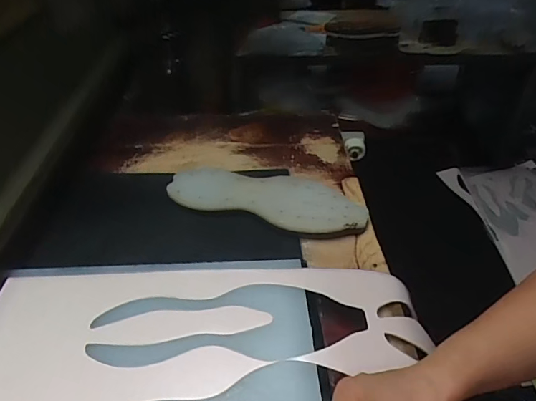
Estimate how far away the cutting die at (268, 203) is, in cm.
60.0
